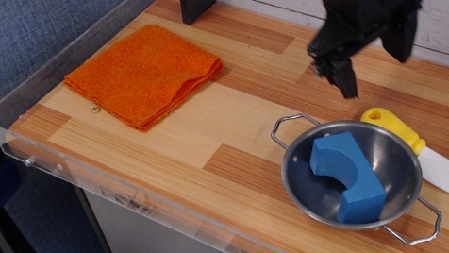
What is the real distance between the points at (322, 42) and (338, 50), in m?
0.01
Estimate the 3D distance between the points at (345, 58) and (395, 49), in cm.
7.1
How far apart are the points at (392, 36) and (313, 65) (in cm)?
8.0
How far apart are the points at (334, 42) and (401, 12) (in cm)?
6.5
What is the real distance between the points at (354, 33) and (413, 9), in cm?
5.7
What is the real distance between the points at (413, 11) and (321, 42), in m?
0.08
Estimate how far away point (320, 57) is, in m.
0.41
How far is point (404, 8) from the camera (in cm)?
43.5
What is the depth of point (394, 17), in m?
0.44
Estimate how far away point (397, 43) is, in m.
0.46
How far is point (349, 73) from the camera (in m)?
0.43
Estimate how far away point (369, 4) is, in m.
0.40
